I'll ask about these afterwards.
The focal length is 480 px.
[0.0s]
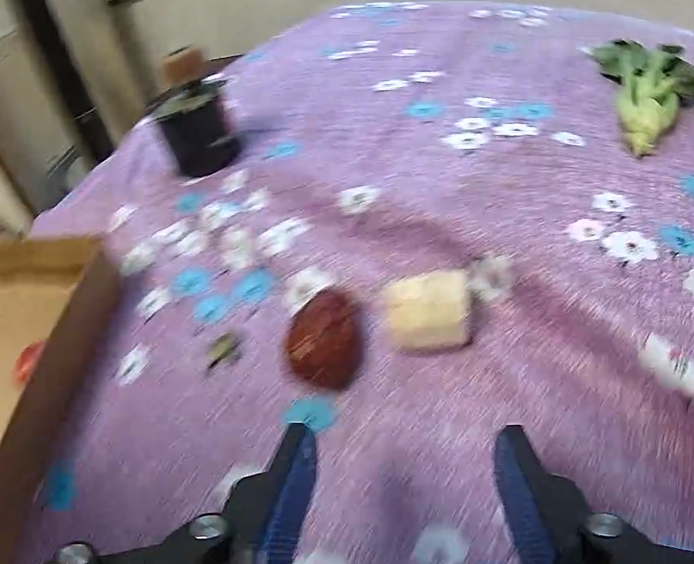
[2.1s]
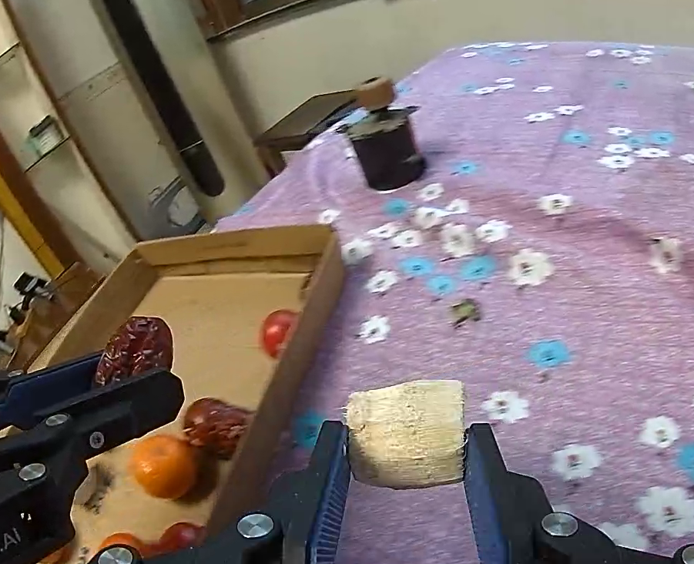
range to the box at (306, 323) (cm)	27.6
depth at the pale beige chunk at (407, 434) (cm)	11.3
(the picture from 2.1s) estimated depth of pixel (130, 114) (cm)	192.4
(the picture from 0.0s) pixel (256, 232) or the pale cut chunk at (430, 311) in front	pale cut chunk at (430, 311)
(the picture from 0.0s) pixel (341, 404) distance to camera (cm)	17.8
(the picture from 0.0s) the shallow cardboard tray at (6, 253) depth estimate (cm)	26.6
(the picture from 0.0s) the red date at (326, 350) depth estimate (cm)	17.5
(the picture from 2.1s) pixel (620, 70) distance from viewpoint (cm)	45.3
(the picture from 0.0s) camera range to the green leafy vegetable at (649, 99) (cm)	24.4
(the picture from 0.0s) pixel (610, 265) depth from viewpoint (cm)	18.9
